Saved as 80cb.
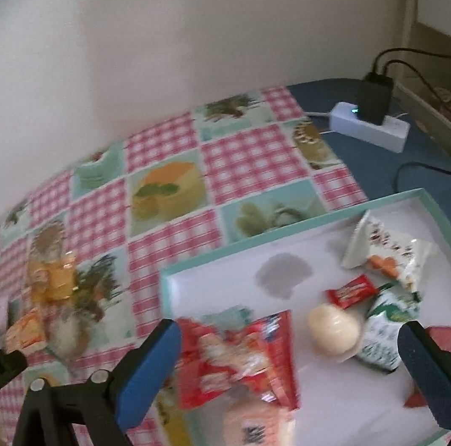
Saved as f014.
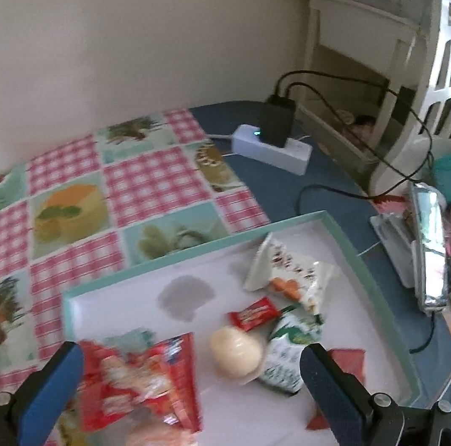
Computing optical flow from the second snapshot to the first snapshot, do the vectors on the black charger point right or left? right
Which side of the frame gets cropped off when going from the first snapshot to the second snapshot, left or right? left
